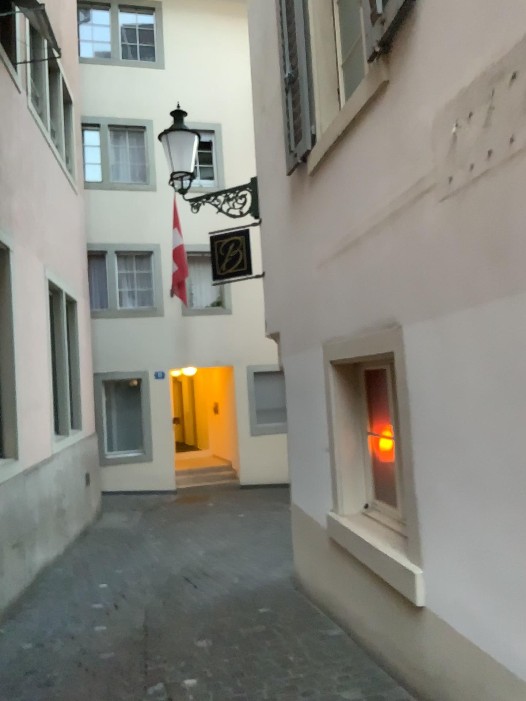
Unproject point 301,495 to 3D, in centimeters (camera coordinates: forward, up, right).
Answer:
(477, -123, 32)

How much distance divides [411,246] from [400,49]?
3.12 feet

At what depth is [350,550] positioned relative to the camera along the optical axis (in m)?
3.64

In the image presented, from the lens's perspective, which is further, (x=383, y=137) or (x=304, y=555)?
(x=304, y=555)

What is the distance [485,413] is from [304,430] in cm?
253

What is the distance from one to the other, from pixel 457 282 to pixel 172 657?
2.97m

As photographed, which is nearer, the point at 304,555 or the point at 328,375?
the point at 328,375

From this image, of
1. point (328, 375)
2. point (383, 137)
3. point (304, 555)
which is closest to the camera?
point (383, 137)

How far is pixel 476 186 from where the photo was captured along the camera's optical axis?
2197 mm

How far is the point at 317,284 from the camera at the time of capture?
4.23 m

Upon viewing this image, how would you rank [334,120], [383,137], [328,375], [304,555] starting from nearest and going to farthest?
1. [383,137]
2. [334,120]
3. [328,375]
4. [304,555]

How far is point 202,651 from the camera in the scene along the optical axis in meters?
3.81

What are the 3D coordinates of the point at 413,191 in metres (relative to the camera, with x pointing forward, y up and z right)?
(2.70, 0.69, 0.69)

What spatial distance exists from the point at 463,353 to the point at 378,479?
169cm

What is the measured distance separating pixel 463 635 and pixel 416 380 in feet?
3.58

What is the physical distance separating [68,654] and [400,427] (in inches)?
108

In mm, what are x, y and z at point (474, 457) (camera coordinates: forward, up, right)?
(2309, -448, 829)

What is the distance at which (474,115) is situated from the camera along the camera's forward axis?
219cm

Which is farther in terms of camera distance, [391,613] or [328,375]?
[328,375]

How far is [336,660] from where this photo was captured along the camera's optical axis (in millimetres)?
3508

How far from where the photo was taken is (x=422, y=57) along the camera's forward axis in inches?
101

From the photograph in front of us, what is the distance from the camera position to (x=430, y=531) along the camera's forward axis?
269 centimetres

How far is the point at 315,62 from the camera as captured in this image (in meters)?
4.17
